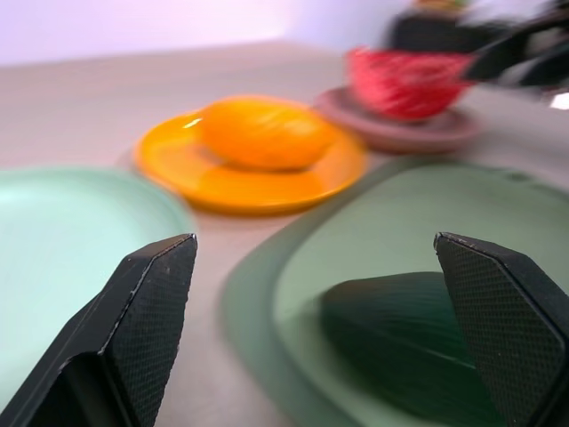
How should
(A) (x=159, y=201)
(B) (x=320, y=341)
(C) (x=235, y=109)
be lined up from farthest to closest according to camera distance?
(C) (x=235, y=109)
(A) (x=159, y=201)
(B) (x=320, y=341)

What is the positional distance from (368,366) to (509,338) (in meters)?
0.068

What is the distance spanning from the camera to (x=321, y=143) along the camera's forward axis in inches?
11.57

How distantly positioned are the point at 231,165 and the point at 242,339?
17.3cm

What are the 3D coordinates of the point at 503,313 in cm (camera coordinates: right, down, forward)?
(4.4, 2.0, 7.1)

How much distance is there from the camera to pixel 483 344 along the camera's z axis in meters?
0.079

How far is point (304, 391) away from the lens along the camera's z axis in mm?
144

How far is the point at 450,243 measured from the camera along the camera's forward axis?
0.091 m

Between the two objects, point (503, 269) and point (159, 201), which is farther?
point (159, 201)

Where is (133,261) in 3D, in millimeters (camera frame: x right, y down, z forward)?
(-32, 10, 74)

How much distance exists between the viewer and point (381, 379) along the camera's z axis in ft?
0.412

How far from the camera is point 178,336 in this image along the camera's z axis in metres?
0.085

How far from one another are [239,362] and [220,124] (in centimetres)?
19.0

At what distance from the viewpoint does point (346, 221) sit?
24.7cm

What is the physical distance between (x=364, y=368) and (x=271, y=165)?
191 millimetres

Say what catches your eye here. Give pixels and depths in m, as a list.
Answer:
- avocado [400,312]: 0.127 m

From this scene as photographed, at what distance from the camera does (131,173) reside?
283 millimetres

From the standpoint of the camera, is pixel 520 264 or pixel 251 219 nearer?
pixel 520 264
